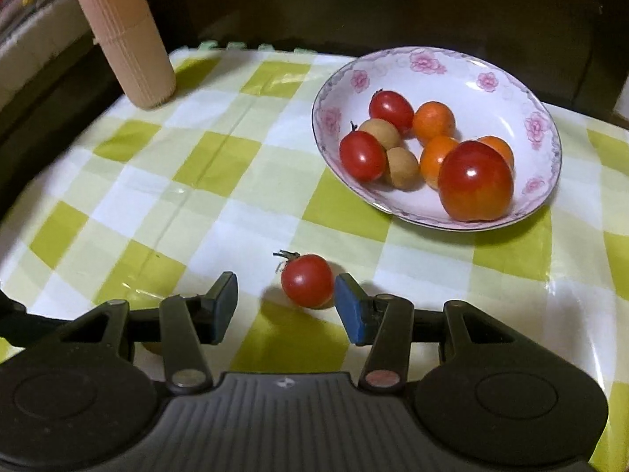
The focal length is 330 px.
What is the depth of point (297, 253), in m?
0.20
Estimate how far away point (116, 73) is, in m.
0.28
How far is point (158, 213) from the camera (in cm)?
23.3
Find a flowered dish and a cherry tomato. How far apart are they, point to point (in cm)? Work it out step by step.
Flowered dish: pixel (503, 73), depth ≈ 21.2 cm
Cherry tomato: pixel (308, 280), depth ≈ 16.5 cm
Gap in the image plane ≈ 22.3 cm
Depth gap = 21.2 - 16.5 = 4.7 cm
Straight-line distance = √(gap in the image plane² + depth gap²) = √(22.3² + 4.7²) = 22.8 cm
